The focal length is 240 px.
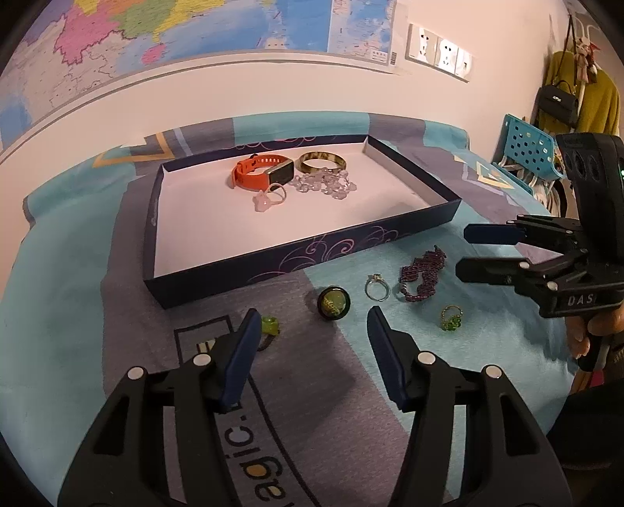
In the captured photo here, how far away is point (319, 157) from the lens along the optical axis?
31.4 cm

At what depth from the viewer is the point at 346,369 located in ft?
0.42

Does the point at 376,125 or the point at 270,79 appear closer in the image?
the point at 270,79

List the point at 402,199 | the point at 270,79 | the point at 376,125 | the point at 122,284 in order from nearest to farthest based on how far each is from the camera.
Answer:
the point at 122,284 → the point at 402,199 → the point at 270,79 → the point at 376,125

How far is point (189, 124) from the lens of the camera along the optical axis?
29.7 centimetres

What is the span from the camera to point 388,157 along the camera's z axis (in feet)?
1.02

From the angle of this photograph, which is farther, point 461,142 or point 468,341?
point 461,142

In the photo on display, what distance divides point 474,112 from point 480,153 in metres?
0.19

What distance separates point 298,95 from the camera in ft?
1.11

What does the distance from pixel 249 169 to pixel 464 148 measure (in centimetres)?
60.2

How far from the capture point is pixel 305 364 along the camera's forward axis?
0.13 m

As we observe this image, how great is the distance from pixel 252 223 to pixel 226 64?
0.27m

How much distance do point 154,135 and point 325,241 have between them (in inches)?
12.46

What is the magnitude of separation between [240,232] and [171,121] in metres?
0.25

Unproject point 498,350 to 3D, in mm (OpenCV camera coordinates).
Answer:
(143, 77, 134)

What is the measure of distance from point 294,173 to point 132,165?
261mm

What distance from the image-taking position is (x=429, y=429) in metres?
0.04

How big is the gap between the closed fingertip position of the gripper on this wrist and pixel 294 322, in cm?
2.4

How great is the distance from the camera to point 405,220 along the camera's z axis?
0.19 meters

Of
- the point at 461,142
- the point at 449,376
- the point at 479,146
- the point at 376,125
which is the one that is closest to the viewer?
the point at 449,376

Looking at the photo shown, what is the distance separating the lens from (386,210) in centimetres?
24.3

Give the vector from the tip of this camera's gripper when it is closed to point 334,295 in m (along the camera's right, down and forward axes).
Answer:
(0.013, -0.007, 0.021)

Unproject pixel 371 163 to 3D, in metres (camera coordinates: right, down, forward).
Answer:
(0.082, -0.127, 0.324)

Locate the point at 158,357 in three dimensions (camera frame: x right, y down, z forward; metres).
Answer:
(-0.097, 0.066, 0.116)

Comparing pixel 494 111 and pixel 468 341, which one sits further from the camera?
pixel 494 111

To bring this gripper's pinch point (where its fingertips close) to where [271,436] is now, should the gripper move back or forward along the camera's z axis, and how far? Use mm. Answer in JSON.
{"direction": "back", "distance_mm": 35}

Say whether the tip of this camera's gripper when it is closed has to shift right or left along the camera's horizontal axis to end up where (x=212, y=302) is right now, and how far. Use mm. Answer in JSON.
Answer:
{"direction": "left", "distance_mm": 69}
